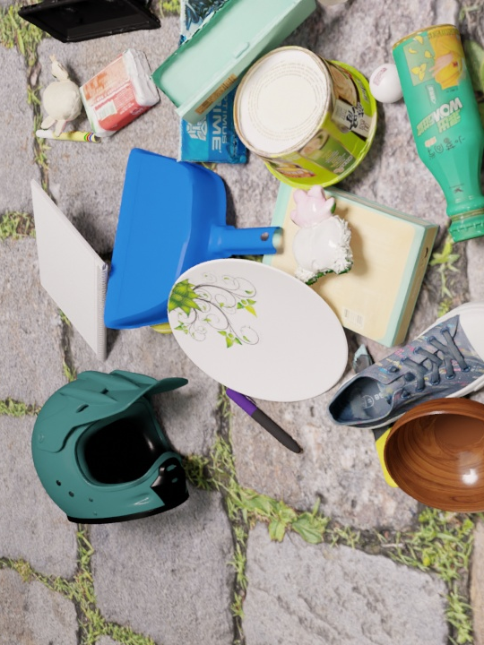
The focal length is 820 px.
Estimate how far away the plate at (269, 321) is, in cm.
100.1
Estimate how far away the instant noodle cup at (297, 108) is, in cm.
88.9
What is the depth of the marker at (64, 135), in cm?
121.5
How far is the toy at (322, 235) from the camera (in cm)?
90.4
